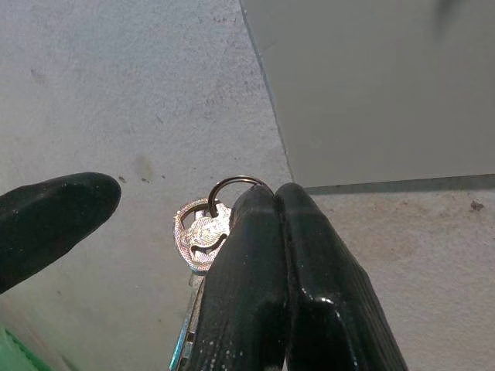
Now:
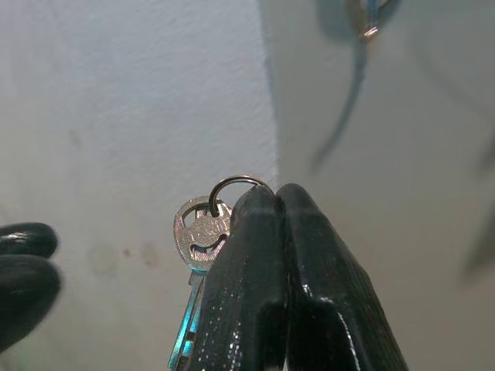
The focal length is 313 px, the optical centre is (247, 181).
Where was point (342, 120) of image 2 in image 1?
out of view
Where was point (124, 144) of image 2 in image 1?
[97, 50]
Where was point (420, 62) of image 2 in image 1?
out of view
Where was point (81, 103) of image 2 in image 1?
[42, 25]
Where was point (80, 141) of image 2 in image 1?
[53, 70]
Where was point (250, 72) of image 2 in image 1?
out of view
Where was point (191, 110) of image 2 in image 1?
out of view
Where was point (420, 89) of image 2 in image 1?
out of view
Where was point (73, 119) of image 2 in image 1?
[40, 48]
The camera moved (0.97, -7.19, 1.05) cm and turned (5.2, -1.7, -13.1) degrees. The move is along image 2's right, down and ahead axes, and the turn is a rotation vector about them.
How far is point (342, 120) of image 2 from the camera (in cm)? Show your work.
In image 1: out of view, so can't triangulate
Depth by eye ≈ 11.9 cm
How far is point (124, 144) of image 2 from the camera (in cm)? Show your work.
In image 1: (97, 50)
Lens distortion: small
With the camera's turn undone = (97, 50) rotated by (-5.2, 1.7, 13.1) degrees = (142, 56)
Parallax in y = 56 - 144 = -88 px
Pixels from centre = 56 - 181 = -125 px
Depth = (focal length * move down - pixels from centre * move ahead) / parallax = (313 * (-7.19) - (-125) * 1.05) / (-88) = (-2250.47 - (-131.25)) / (-88) = -2119.22 / (-88) = 24.1 cm
